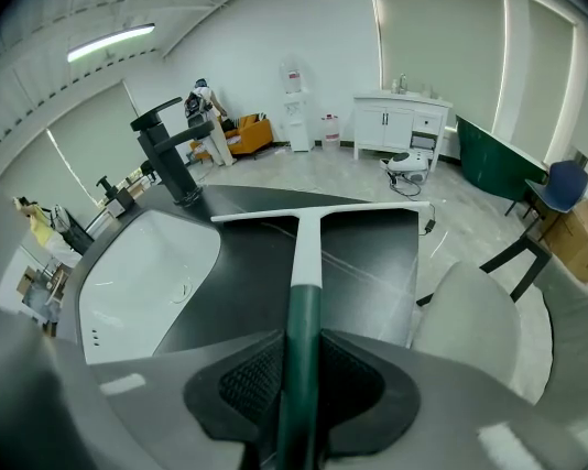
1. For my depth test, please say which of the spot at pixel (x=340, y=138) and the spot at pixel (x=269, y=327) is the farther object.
The spot at pixel (x=340, y=138).
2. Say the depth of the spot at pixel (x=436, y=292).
About 38.9 centimeters.
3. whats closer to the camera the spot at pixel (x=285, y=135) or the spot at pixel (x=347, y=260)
The spot at pixel (x=347, y=260).
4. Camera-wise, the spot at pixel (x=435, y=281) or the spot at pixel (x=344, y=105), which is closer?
The spot at pixel (x=435, y=281).
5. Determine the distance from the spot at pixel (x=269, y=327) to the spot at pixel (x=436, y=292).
About 53.3 centimeters.
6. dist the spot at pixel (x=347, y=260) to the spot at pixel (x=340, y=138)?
About 277.4 centimeters.
